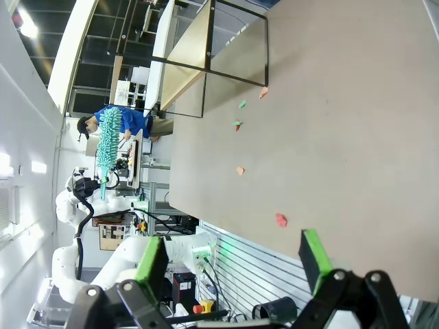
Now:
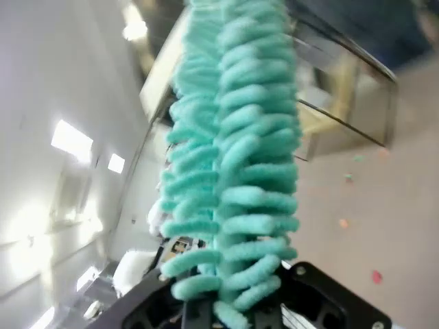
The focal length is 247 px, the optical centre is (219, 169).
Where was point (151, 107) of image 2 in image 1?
[61, 98]
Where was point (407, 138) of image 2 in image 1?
[285, 71]
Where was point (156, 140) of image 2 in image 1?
[71, 130]
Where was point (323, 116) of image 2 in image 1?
[193, 68]
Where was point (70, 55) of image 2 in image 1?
out of view
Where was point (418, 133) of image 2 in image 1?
[296, 64]
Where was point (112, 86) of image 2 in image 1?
[18, 86]
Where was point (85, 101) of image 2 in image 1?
out of view
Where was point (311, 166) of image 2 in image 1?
[205, 120]
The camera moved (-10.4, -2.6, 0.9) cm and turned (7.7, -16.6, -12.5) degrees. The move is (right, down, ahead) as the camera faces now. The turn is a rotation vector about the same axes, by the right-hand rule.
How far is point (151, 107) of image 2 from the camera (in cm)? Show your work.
In image 1: (61, 98)
Lens distortion: too large to triangulate
Estimated depth ≈ 505.5 cm
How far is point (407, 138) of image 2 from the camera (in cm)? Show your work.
In image 1: (285, 71)
Lens distortion: too large to triangulate
Estimated depth ≈ 43.4 cm
